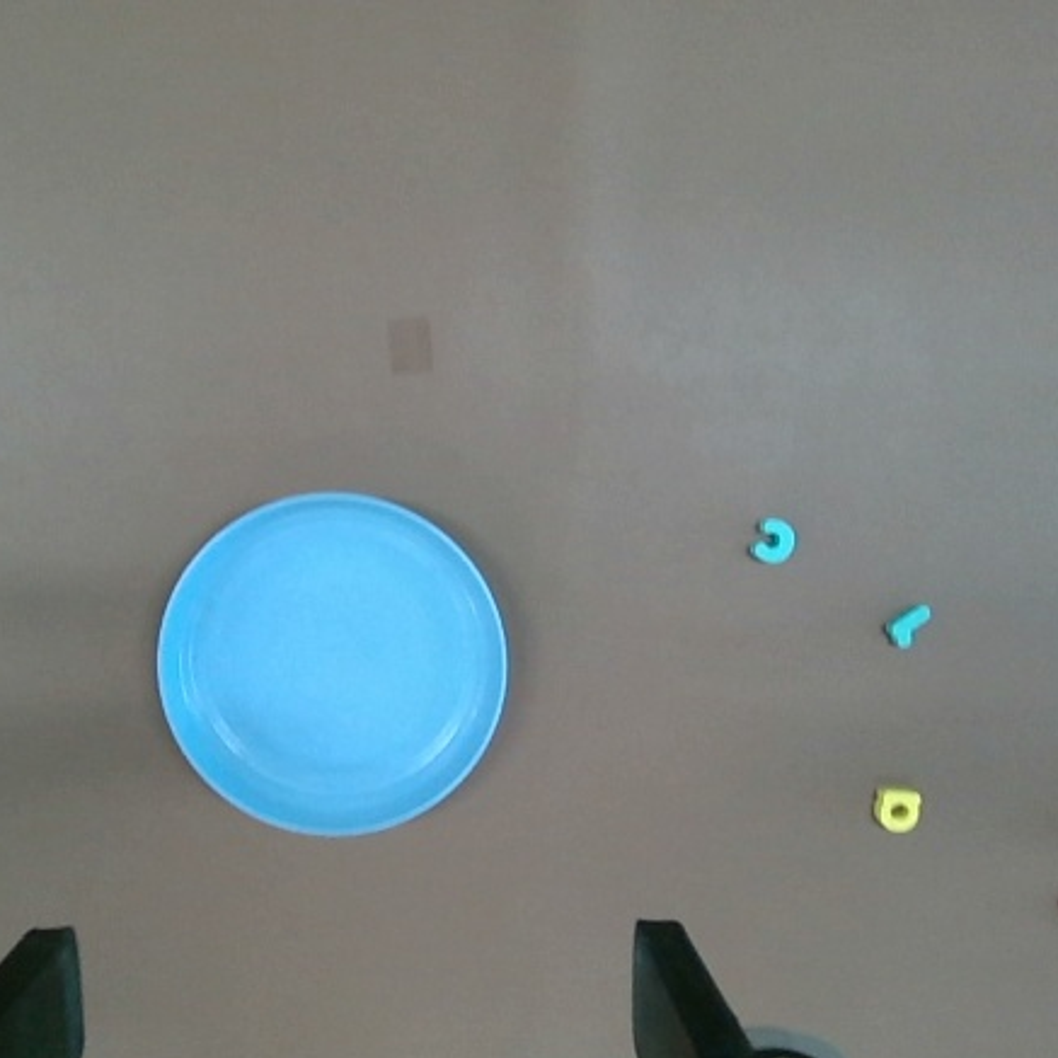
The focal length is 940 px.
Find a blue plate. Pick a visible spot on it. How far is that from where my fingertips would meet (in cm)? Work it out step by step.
Where the fingertips would meet: at (362, 946), depth ≈ 16.4 cm
Blue plate: at (330, 652), depth ≈ 55.3 cm
Forward = object depth − fingertip depth = 55.3 − 16.4 = 38.9 cm
Right of the fingertips ≈ -4.3 cm
Down from the fingertips ≈ -2.6 cm
Total distance = √(forward² + right² + down²) = √(38.9² + (-4.3)² + (-2.6)²) = 39.2 cm
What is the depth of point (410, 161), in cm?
51.6
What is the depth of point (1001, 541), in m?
0.56
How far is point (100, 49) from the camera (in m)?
0.50
